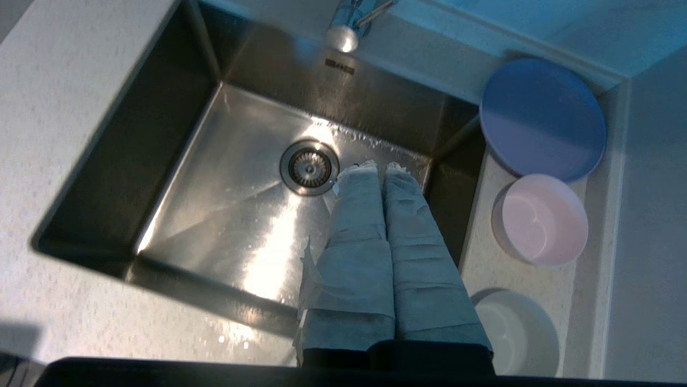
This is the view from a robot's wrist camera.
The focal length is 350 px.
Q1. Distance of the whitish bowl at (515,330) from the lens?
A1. 44.1 centimetres

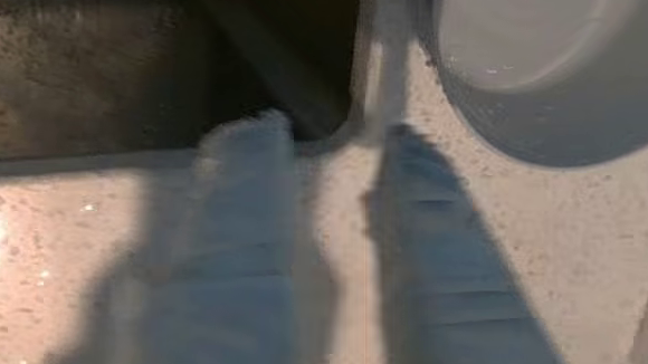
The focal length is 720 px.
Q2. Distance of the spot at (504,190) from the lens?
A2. 31.6 centimetres

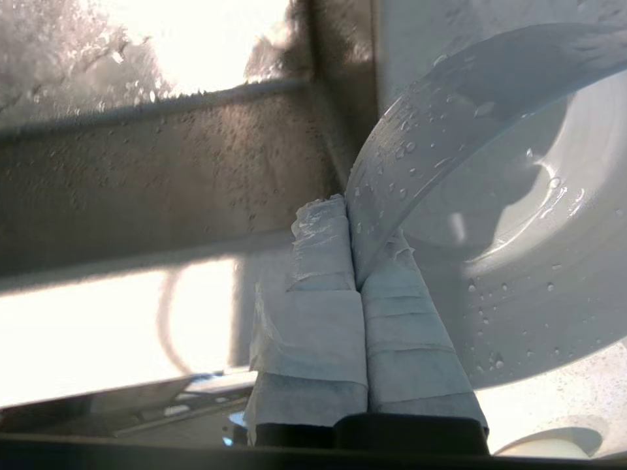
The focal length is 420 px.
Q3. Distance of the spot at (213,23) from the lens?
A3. 36.3 centimetres

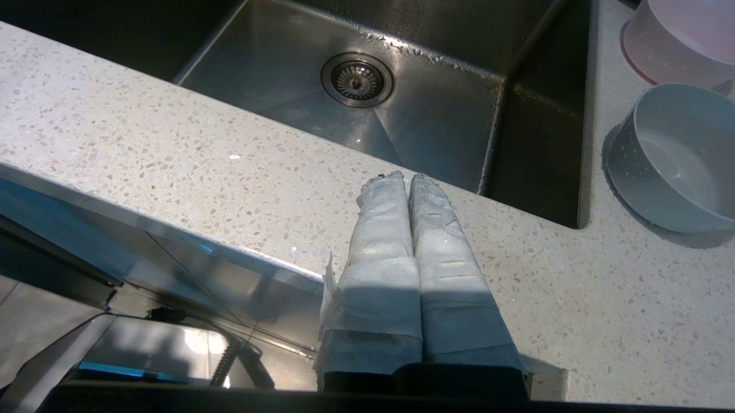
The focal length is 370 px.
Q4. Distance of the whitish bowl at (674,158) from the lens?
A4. 30.9 centimetres

